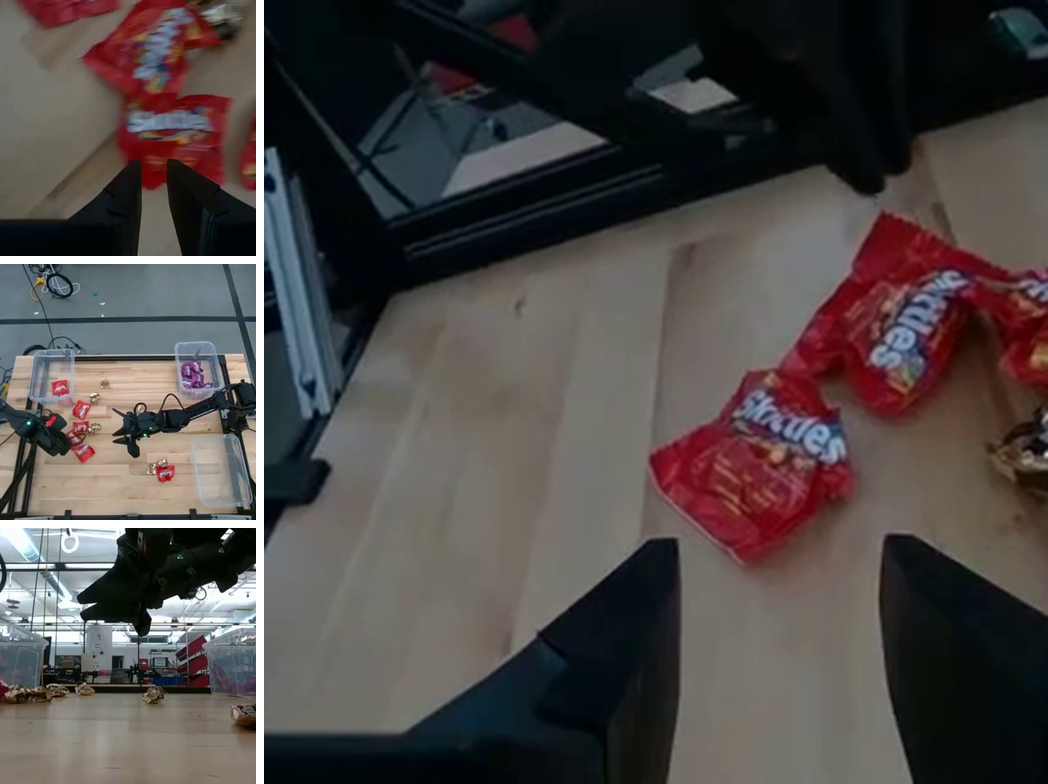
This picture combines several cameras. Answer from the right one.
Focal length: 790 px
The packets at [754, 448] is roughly 65 millimeters across.
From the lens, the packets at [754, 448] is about 280 millimeters away.
